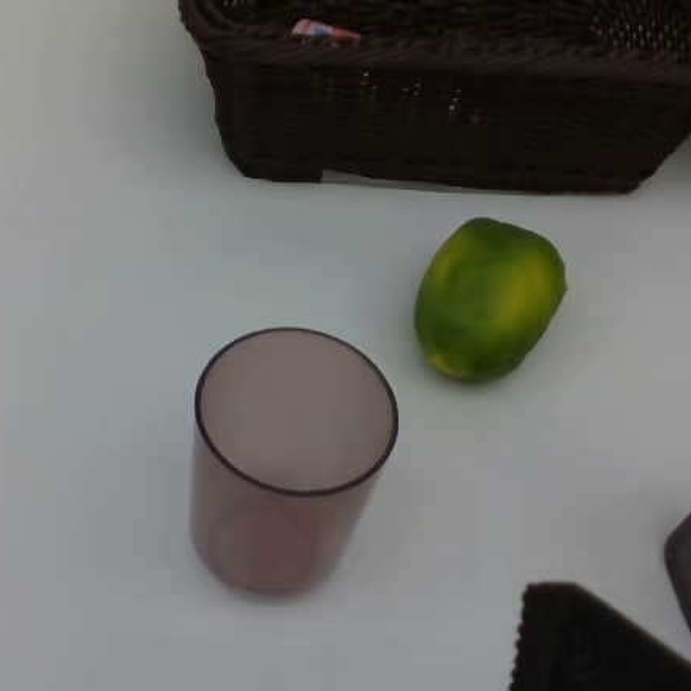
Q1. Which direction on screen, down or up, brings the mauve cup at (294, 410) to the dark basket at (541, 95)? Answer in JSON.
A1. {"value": "up"}

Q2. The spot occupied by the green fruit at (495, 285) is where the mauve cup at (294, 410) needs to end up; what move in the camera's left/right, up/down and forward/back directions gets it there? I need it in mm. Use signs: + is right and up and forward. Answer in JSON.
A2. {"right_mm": 94, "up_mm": 54, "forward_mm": 59}

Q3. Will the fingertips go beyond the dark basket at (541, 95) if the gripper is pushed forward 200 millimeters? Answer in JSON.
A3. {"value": false}

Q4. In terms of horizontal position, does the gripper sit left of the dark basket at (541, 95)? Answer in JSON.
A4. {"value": true}

